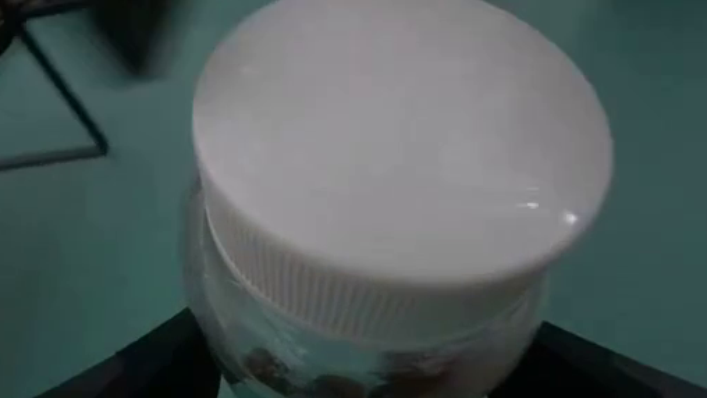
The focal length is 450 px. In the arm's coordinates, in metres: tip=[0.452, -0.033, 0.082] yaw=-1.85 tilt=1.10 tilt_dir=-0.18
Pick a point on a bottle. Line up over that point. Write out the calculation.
Bottle: at (382, 223)
Where the gripper would land: (350, 319)
Offset right in the picture ≈ 0.009 m
Offset up in the picture ≈ -0.025 m, after correcting for the viewing angle (in raw pixels, the point is above the landing spot)
Picture right, in the arm's axes = (cos(yaw), sin(yaw)) = (cos(-1.85), sin(-1.85)) = (-0.276, -0.961)
Picture up, in the arm's axes = (-sin(yaw), cos(yaw)) = (0.961, -0.276)
Move = offset right × picture right + offset up × picture up = 0.009 × (-0.276, -0.961) + (-0.025) × (0.961, -0.276) = (-0.027, -0.002) m
Goal = tip + move = (0.452, -0.033) + (-0.027, -0.002) = (0.425, -0.035) m
Distance to move = √((-0.027)² + (-0.002)²) = 0.027 m
Lined up before the move (within 0.02 m)? 0.027 ≥ 0.02, so no
